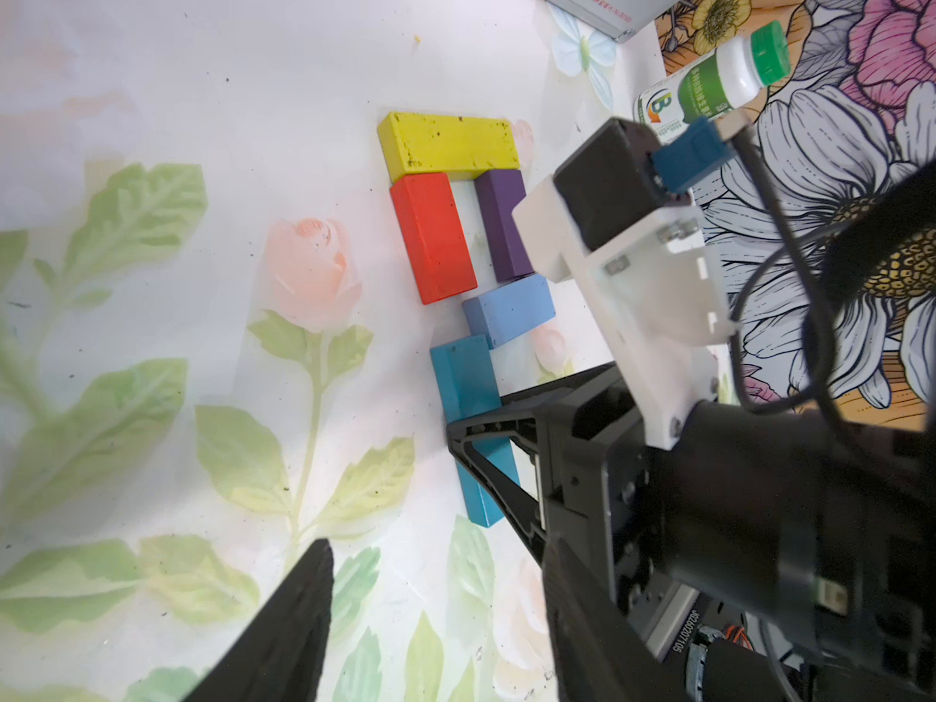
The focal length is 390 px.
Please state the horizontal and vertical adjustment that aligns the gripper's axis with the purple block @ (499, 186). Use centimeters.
3.4 cm to the right, 5.9 cm up
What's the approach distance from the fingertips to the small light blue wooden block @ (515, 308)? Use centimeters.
15.1 cm
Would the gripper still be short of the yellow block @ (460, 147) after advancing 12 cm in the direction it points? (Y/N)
Y
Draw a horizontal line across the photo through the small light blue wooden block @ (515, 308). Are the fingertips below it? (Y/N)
Y
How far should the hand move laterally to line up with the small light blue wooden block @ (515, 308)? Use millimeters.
42 mm to the right
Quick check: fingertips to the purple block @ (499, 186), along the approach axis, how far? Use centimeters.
18.4 cm
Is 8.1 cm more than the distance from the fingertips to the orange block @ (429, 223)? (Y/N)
N
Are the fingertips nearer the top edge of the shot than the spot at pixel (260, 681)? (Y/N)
Y
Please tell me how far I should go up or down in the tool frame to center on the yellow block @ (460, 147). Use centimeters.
7.9 cm up
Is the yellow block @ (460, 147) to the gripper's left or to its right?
right
